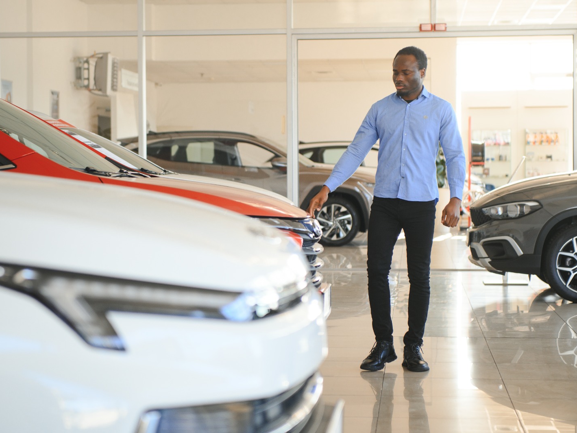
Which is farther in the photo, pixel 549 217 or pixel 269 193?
pixel 549 217

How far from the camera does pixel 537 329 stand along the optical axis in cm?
474

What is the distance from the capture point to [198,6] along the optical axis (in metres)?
8.12

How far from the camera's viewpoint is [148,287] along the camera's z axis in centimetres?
116

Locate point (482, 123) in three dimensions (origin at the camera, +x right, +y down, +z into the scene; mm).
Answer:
(3030, -1455, 10461)

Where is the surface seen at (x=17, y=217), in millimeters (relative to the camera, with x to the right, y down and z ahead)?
(-491, 3, 1199)

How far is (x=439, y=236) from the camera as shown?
944 centimetres

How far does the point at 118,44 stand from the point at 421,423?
264 inches

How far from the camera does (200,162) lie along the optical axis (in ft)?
25.9

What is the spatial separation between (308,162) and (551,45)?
309cm

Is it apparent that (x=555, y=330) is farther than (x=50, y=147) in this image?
Yes

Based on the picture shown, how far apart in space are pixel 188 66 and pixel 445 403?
5994 mm

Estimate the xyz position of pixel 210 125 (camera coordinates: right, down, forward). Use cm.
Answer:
(-94, -110, 804)

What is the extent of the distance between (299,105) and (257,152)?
76 centimetres

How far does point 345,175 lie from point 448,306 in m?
2.30

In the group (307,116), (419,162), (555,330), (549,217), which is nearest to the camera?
(419,162)

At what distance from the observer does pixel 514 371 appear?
372 centimetres

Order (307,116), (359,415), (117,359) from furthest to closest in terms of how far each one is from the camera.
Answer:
(307,116), (359,415), (117,359)

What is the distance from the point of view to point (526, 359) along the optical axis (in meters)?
3.95

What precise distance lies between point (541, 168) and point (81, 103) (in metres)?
6.04

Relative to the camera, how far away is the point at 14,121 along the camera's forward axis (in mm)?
3193

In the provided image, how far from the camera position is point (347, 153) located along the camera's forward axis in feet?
12.6
